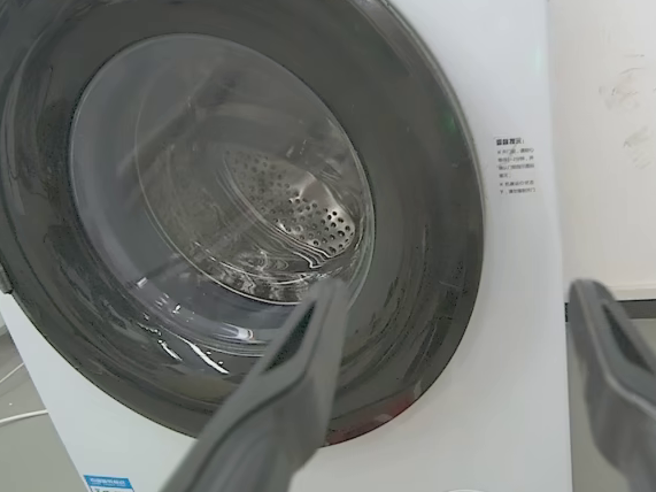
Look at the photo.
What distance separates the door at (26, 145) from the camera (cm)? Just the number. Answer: 57.4
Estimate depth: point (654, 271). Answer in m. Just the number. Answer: 0.996
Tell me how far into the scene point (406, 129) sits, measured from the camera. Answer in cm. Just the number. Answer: 42.2
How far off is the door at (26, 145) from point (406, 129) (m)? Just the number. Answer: 0.357
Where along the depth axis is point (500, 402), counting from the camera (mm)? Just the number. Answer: 531
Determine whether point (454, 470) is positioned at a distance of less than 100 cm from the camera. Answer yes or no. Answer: yes
